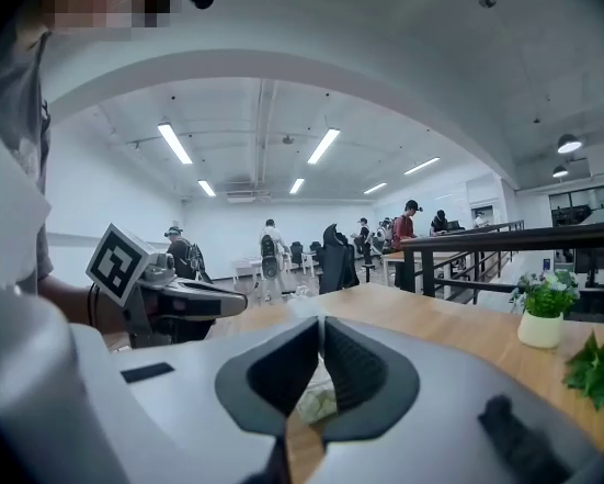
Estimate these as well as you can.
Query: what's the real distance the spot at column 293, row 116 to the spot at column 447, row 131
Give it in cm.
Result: 280.8 centimeters.
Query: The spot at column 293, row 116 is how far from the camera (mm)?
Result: 2896 millimeters.
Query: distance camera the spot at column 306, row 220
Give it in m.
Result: 5.877 meters.
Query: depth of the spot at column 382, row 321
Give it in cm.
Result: 52.4 centimeters.
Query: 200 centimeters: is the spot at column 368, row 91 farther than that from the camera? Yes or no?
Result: No.
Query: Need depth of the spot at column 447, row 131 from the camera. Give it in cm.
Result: 120.7 centimeters.
